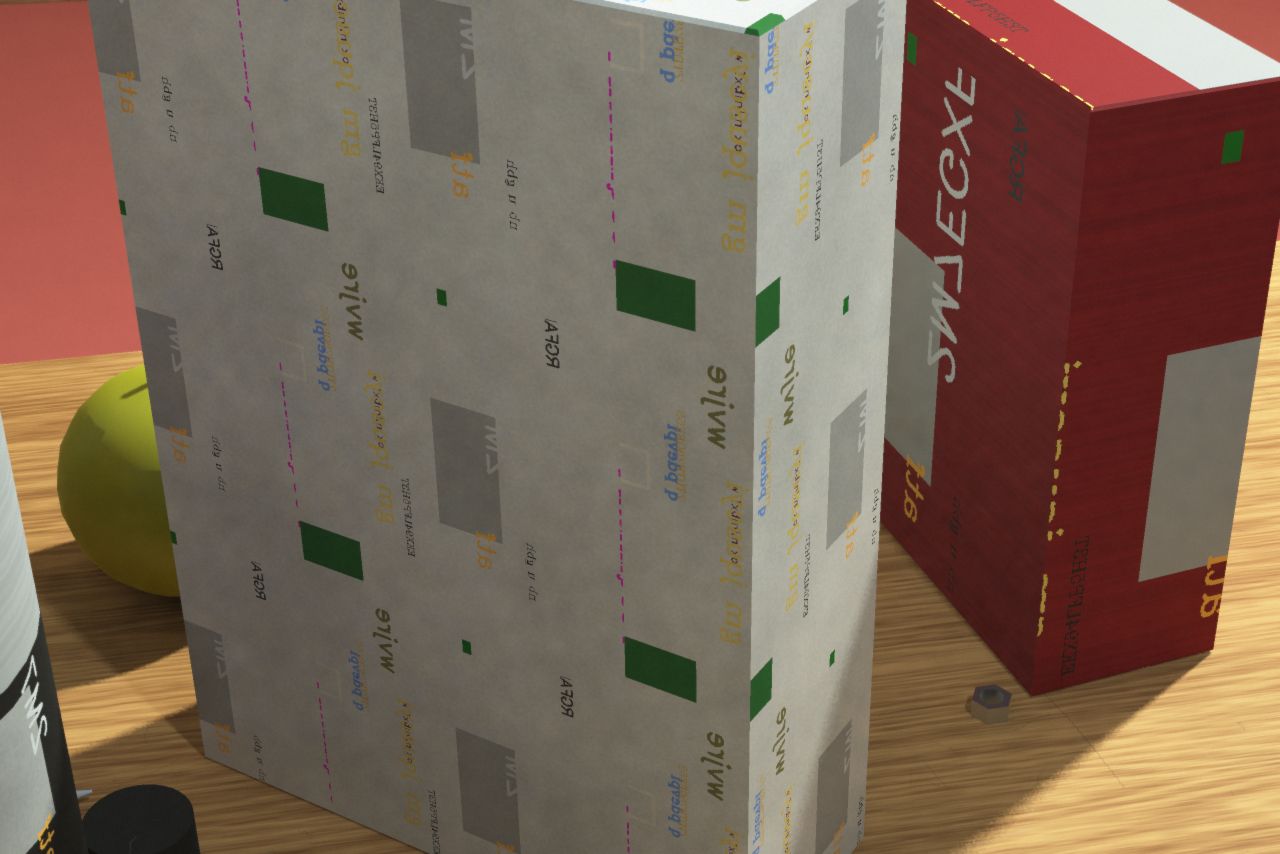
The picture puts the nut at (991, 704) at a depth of 54.7 cm.
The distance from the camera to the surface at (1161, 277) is 50.2 cm.
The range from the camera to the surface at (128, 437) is 56.7 cm.
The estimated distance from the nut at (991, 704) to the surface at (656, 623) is 15.0 cm.
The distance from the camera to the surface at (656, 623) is 43.0 cm.
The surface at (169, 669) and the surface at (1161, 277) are 28.3 cm apart.
